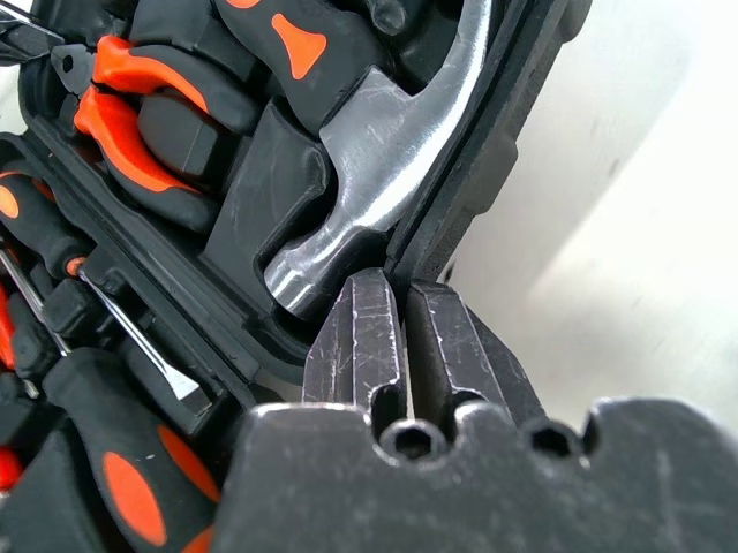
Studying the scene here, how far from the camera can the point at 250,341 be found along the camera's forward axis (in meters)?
0.125

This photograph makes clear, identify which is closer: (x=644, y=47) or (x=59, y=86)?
(x=644, y=47)

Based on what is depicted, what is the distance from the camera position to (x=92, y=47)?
0.177 m

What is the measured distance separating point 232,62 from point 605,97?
0.385ft

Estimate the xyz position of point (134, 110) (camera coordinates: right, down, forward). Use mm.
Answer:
(-90, -64, 177)

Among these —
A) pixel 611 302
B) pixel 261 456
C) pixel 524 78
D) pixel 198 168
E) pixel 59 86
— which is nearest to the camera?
pixel 261 456

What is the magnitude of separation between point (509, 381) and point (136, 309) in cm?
13.9

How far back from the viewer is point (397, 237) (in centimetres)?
10.3

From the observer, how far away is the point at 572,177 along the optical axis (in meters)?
0.138

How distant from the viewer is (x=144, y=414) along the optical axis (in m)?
0.157

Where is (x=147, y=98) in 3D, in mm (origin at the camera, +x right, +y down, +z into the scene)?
(-81, -66, 169)

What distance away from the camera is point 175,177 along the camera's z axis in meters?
0.158

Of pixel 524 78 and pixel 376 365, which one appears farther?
pixel 524 78

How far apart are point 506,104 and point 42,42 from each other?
0.198 meters

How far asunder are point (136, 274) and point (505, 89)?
0.414 ft

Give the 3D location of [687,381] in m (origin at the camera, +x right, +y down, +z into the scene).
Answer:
(0.084, 0.028, 0.118)

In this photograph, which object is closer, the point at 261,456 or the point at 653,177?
the point at 261,456

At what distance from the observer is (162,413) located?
0.155m

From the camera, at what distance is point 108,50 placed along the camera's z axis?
16.5 cm

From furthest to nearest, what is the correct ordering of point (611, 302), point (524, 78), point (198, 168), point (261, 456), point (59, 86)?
point (59, 86), point (198, 168), point (611, 302), point (524, 78), point (261, 456)

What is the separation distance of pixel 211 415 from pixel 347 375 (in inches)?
3.84

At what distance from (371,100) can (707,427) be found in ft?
0.293

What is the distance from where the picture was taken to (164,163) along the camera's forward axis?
0.162 meters
